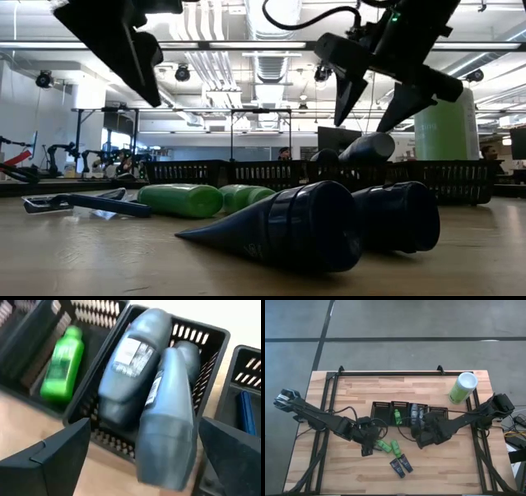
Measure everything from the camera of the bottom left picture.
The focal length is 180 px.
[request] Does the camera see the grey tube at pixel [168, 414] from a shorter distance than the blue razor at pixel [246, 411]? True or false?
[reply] True.
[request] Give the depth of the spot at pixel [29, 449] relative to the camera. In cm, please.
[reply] 6.7 cm.
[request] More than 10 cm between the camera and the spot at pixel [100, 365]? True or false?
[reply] True.
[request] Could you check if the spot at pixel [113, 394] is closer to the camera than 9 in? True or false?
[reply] True.
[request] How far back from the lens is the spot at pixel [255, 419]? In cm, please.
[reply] 19.5 cm.
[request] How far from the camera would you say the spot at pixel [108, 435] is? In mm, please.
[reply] 201 mm.
